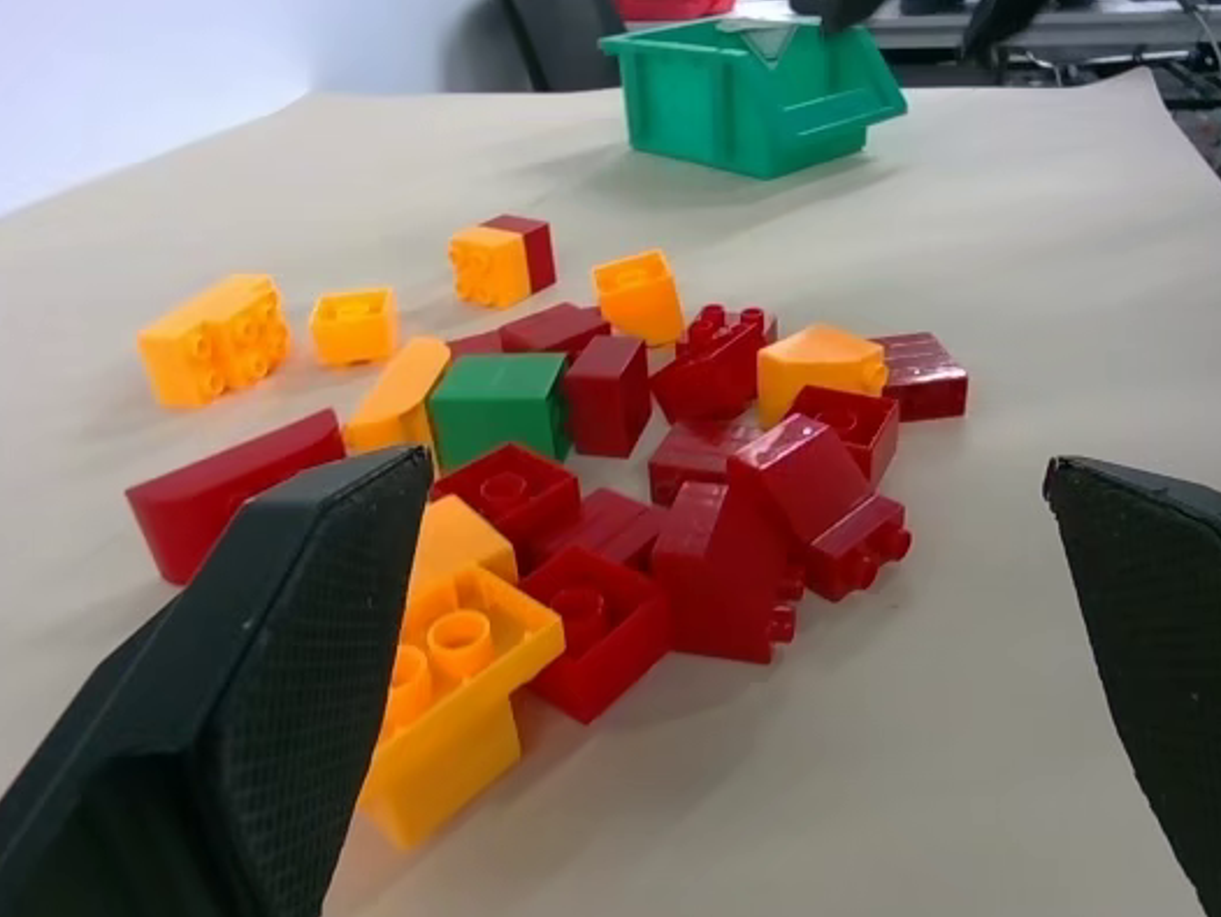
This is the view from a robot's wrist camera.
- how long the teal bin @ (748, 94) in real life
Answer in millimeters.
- Roughly 181 mm.
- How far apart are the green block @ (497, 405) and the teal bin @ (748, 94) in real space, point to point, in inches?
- Roughly 13.3 in.
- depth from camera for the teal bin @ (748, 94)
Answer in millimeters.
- Roughly 536 mm.
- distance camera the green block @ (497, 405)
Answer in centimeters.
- Roughly 27.4 cm.
